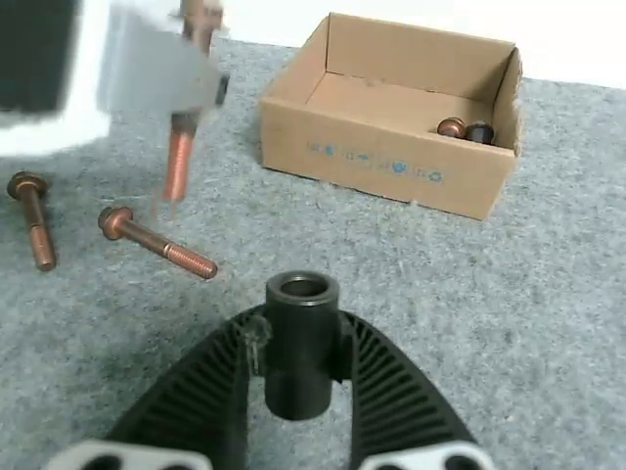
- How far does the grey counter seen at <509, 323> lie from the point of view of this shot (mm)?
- I'd say 226mm.
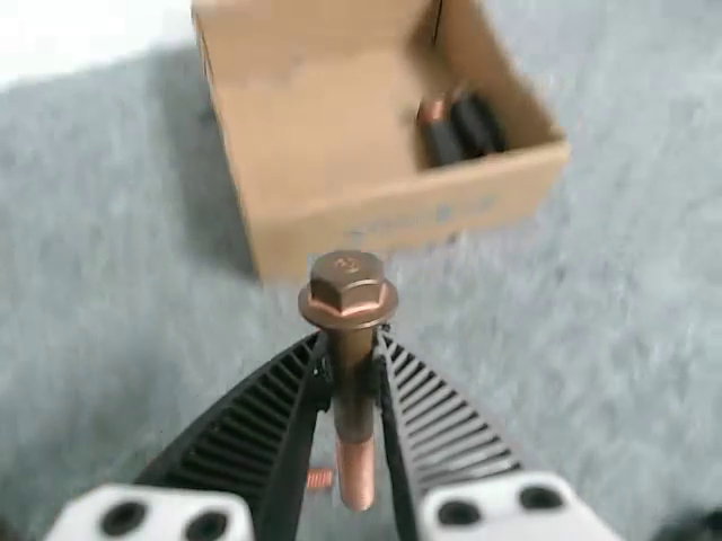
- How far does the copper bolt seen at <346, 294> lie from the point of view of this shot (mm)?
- I'd say 105mm.
